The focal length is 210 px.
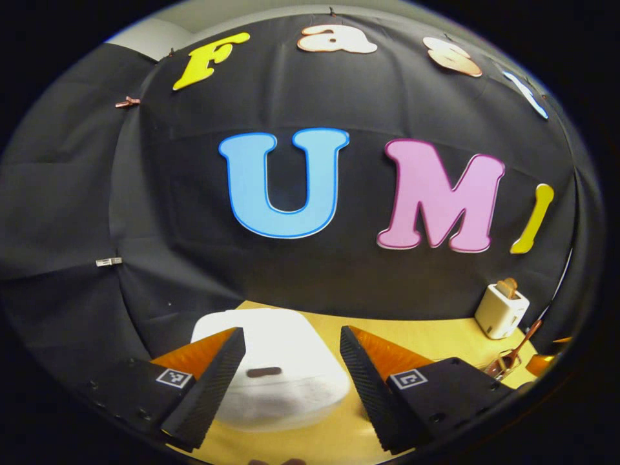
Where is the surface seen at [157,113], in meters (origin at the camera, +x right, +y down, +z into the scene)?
(-0.518, -0.485, 0.462)

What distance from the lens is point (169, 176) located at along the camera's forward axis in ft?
1.771

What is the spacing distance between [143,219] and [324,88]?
29.05 inches

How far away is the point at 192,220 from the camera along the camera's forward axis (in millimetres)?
585

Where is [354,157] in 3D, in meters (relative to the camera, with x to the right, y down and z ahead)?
(0.105, -0.197, 0.447)

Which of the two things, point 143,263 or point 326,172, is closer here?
point 326,172

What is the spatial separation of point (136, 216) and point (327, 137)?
2.236 feet

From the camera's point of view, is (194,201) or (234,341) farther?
(194,201)

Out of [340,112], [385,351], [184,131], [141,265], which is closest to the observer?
[385,351]

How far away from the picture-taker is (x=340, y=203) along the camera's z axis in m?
0.496

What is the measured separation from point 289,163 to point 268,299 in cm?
51.1

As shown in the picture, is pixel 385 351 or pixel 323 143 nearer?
pixel 385 351

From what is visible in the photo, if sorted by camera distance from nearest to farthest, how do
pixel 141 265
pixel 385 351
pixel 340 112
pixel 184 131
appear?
1. pixel 385 351
2. pixel 340 112
3. pixel 184 131
4. pixel 141 265

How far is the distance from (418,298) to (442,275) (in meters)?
0.116

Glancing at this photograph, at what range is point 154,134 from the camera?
1.601 feet

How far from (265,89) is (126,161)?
554mm

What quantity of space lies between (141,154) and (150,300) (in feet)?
2.031

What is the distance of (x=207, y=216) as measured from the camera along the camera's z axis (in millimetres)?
569

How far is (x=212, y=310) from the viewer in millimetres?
706

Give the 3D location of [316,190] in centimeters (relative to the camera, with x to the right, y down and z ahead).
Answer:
(1.7, -11.4, 49.1)

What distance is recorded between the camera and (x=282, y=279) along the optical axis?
627mm

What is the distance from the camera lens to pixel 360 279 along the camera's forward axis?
0.576m

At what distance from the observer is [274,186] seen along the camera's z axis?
1.660 feet
